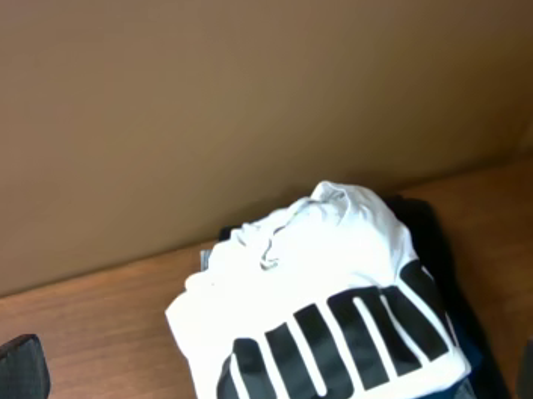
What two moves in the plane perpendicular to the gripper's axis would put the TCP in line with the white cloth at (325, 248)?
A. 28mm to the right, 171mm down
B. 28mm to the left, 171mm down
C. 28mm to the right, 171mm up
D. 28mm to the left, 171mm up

A

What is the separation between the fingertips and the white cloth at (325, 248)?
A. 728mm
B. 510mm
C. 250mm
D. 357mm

D

